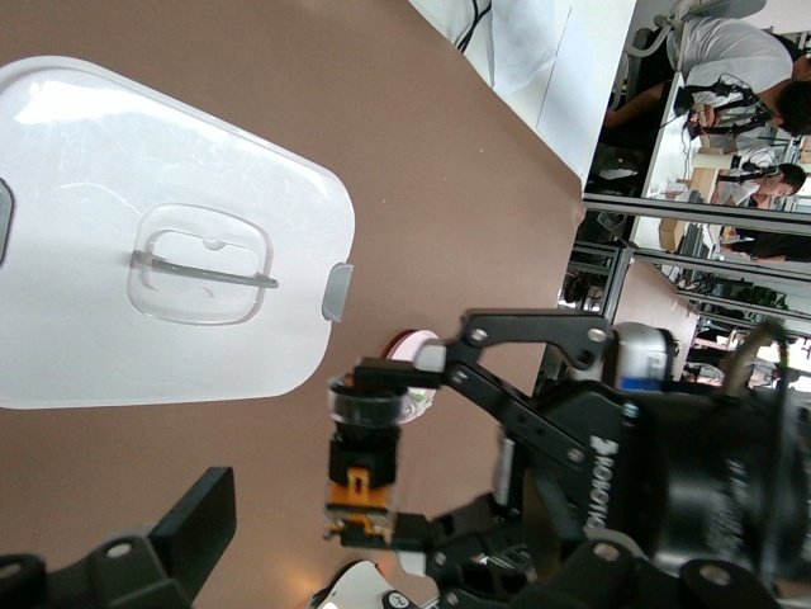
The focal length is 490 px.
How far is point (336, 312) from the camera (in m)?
0.529
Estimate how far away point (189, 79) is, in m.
0.509
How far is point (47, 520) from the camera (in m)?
0.502
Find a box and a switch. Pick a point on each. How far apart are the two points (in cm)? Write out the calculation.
Box: pixel (76, 317), depth ≈ 34.1 cm
Switch: pixel (364, 463), depth ≈ 20.2 cm
Offset in the image plane ≈ 22.2 cm
Depth offset = 34.1 − 20.2 = 13.9 cm
Distance = √(offset in the image plane² + depth offset²) = √(22.2² + 13.9²) = 26.2 cm
